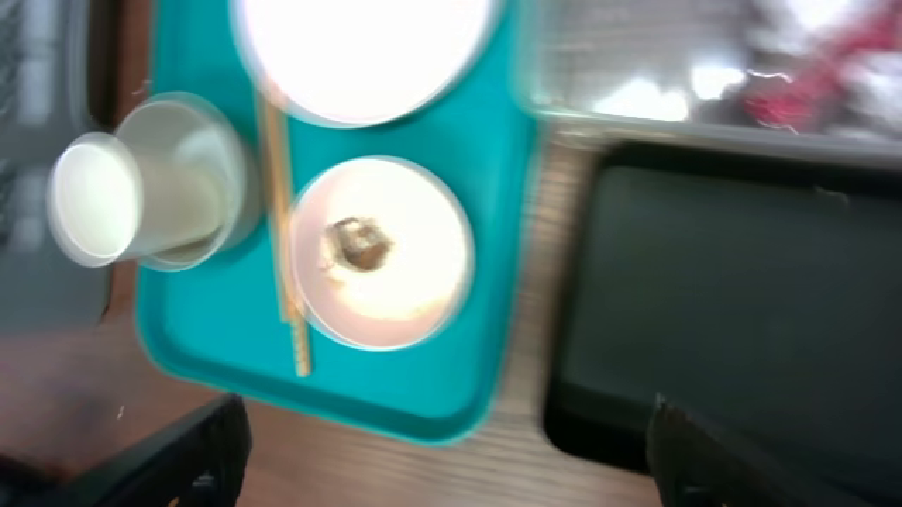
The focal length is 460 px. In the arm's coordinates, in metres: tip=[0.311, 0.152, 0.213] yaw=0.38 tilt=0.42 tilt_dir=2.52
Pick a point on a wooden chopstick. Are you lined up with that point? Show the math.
Wooden chopstick: at (276, 159)
Where the gripper would land: (525, 279)
Error right in the image ≈ -0.188 m
Error up in the image ≈ 0.085 m
Image right, in the arm's axes = (cos(yaw), sin(yaw)) = (cos(0.38), sin(0.38)) = (0.929, 0.371)
Image up, in the arm's axes = (-sin(yaw), cos(yaw)) = (-0.371, 0.929)
Move = error right × image right + error up × image up = -0.188 × (0.929, 0.371) + 0.085 × (-0.371, 0.929) = (-0.206, 0.009) m
New position = tip + move = (0.311, 0.152) + (-0.206, 0.009) = (0.105, 0.161) m
Distance to move = √((-0.206)² + 0.009²) = 0.206 m
Lined up (within 0.02 m)? 0.206 ≥ 0.02, so no
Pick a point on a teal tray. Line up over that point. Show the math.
Teal tray: at (412, 393)
Where the gripper would land: (525, 279)
Error right in the image ≈ -0.081 m
Error up in the image ≈ -0.087 m
Image right, in the arm's axes = (cos(yaw), sin(yaw)) = (cos(0.38), sin(0.38)) = (0.929, 0.371)
Image up, in the arm's axes = (-sin(yaw), cos(yaw)) = (-0.371, 0.929)
Move = error right × image right + error up × image up = -0.081 × (0.929, 0.371) + (-0.087) × (-0.371, 0.929) = (-0.043, -0.111) m
New position = tip + move = (0.311, 0.152) + (-0.043, -0.111) = (0.268, 0.041) m
Distance to move = √((-0.043)² + (-0.111)²) = 0.119 m
Lined up before the move (within 0.02 m)? 0.119 ≥ 0.02, so no
